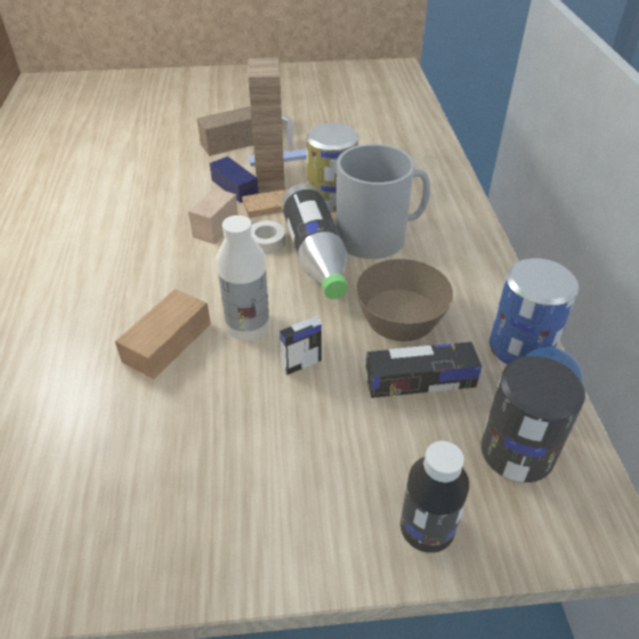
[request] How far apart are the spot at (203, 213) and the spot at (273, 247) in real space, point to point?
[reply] 10.5cm
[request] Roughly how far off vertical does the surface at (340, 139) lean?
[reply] 88°
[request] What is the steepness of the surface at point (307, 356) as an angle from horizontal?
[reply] 90°
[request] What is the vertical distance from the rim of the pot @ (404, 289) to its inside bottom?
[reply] 4.0cm
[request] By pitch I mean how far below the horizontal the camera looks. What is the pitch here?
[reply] 44°
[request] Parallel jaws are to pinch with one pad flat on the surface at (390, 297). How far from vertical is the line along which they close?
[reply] 0°
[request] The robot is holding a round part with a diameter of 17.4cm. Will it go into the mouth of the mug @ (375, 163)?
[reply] nope
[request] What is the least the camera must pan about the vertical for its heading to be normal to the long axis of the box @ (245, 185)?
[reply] 51°
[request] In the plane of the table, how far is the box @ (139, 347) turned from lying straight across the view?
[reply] 59°
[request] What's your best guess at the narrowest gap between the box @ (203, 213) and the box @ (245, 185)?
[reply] 3.8cm
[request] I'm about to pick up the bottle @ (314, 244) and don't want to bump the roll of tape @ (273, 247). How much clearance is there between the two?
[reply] 0.6cm
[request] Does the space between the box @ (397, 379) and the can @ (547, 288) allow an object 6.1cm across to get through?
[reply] nope
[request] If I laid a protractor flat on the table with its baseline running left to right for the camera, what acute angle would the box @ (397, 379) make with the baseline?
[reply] 7°
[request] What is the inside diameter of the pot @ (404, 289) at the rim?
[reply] 11.3cm
